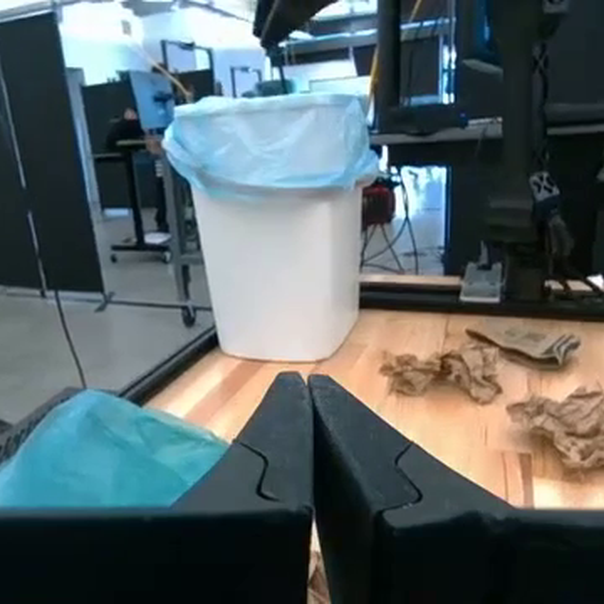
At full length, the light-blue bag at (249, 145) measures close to 20.6 cm.
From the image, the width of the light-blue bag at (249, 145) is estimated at 8.6 cm.
